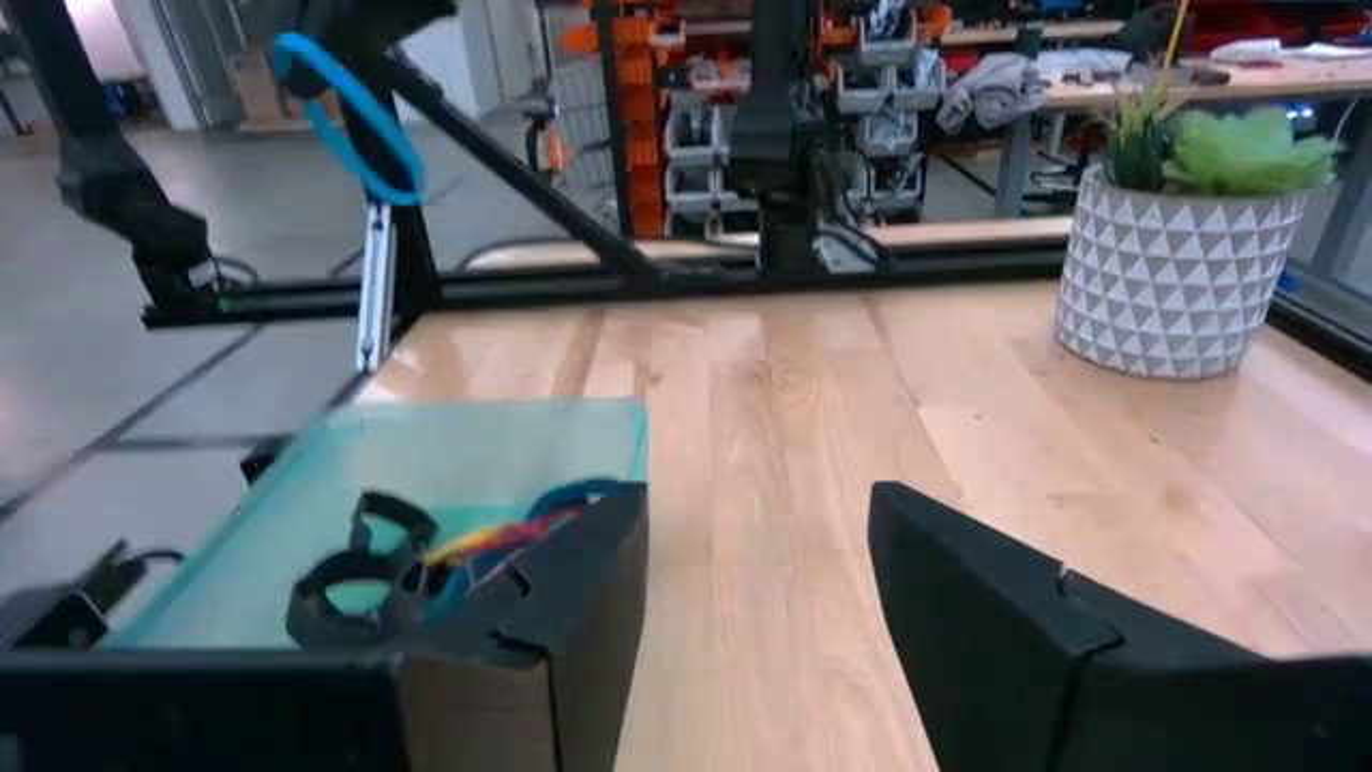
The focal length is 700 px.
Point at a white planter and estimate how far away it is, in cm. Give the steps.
Pixel: (1173, 264)
Opposite edges: (1166, 377), (1188, 198)
Size in pixels = sqrt((1188 - 1166)^2 + (377 - 198)^2) = 180 px
Physical size ≈ 12.1 cm
Depth = focal length * physical size / size in pixels = 700 * 12.1 / 180 = 47.1 cm
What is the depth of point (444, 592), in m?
0.30
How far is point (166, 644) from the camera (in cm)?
28.7
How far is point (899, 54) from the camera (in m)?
1.94
